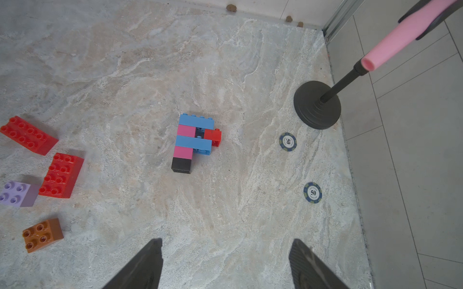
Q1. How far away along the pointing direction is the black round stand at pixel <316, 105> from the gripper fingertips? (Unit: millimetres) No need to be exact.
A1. roughly 317 millimetres

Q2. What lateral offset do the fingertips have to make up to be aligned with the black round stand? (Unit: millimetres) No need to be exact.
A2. 208 millimetres to the right

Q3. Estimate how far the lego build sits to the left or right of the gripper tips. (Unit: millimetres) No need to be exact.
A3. 56 millimetres to the left

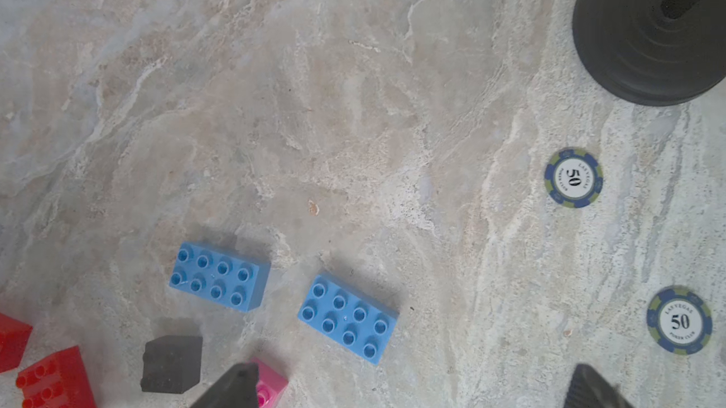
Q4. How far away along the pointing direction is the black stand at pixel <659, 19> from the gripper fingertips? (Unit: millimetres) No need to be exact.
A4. roughly 214 millimetres

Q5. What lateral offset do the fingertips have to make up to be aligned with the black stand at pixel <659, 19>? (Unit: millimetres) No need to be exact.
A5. 172 millimetres to the right

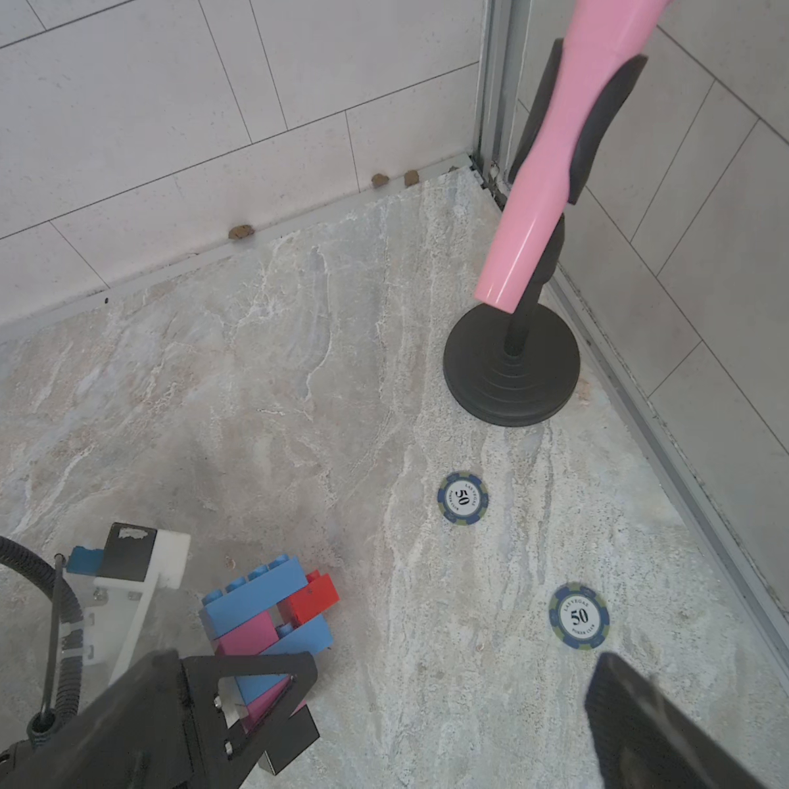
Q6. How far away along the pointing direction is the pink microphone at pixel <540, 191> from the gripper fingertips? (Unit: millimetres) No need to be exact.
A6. roughly 163 millimetres

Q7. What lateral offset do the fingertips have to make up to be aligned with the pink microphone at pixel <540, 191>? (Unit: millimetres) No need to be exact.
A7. 72 millimetres to the right

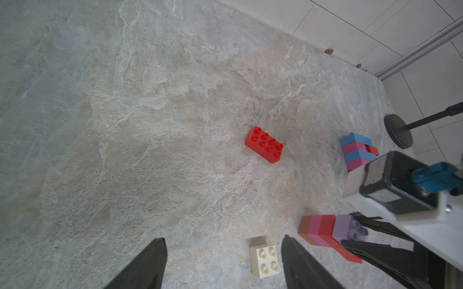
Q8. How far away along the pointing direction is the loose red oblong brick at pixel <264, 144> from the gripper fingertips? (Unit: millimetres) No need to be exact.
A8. roughly 174 millimetres

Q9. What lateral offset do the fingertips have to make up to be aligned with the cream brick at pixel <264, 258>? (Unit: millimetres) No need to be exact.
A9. 52 millimetres to the right

